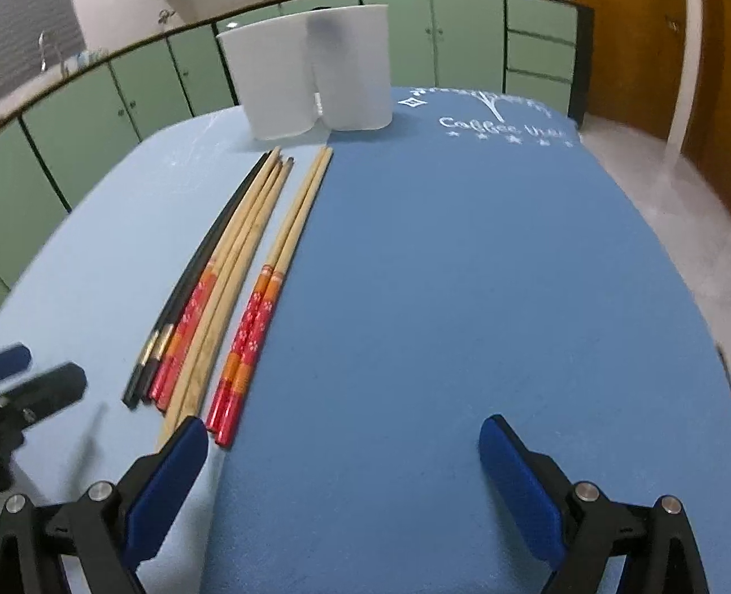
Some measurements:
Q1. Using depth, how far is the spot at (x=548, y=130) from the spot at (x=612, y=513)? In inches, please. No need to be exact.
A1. 14 inches

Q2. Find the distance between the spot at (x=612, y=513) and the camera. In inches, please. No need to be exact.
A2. 2 inches

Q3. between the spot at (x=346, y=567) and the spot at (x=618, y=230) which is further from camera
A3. the spot at (x=618, y=230)

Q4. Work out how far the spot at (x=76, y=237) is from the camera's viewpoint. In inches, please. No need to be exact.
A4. 10 inches

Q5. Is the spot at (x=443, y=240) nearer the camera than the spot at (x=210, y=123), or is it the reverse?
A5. the spot at (x=443, y=240)

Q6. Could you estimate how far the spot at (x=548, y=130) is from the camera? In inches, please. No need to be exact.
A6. 11 inches

